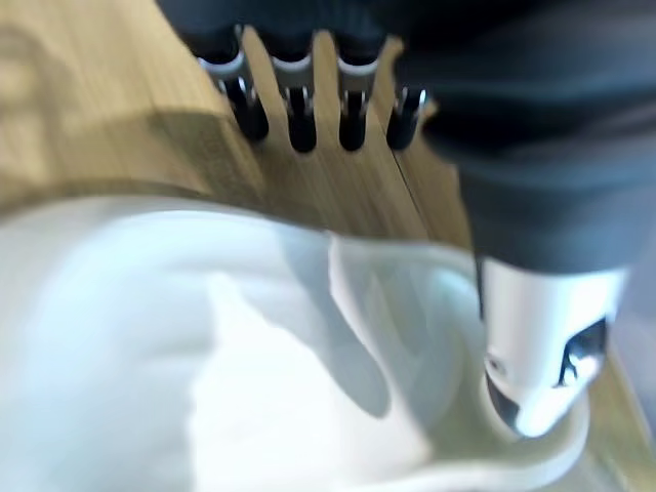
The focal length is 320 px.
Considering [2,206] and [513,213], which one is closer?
[513,213]

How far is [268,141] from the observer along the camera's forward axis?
0.203 meters

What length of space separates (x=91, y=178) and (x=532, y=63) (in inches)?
8.07

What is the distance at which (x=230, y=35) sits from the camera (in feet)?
0.342

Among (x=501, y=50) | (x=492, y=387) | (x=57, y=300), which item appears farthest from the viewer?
(x=57, y=300)

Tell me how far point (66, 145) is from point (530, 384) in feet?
0.781

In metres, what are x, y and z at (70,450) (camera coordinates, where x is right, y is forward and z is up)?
(-0.105, 0.127, -0.074)

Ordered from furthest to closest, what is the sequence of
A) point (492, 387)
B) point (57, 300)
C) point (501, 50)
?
point (57, 300) > point (492, 387) > point (501, 50)

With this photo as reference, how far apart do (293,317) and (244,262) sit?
0.119ft

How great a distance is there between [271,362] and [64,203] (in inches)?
5.28

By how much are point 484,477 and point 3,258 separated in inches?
9.66

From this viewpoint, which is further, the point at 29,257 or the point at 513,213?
the point at 29,257

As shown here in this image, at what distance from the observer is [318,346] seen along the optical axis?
15.4 centimetres

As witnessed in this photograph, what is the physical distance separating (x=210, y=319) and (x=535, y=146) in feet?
0.488

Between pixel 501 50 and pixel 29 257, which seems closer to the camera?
pixel 501 50

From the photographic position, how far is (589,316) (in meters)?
0.070

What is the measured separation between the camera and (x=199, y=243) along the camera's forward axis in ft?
0.530

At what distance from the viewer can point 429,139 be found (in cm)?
6.4

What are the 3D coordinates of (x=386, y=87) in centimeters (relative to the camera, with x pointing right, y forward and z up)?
(3.8, 23.0, 12.8)

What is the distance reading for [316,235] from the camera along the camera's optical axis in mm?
165

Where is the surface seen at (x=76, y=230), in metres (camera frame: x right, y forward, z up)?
(-0.125, 0.155, 0.017)

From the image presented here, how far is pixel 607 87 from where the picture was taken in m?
0.044

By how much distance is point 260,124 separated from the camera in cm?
18.3
